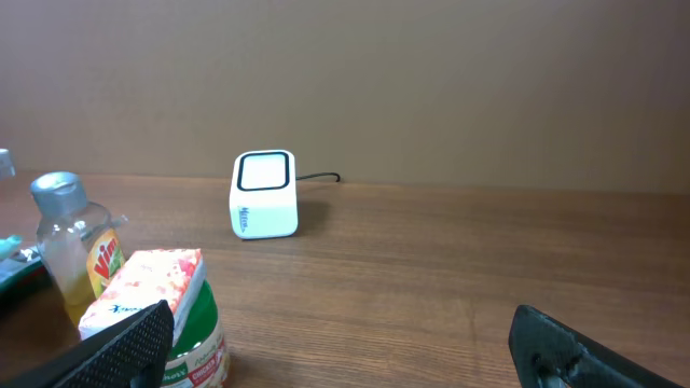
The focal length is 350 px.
- required lateral move for the green lid located at (202, 319): left
- fingertip move to the green-lidded jar located at (197, 365) (mm; count right and up and forward as positive): [-102, -141, 99]
- the green lid located at (202, 319) forward distance from tips along the gripper's pointing direction (mm): 115
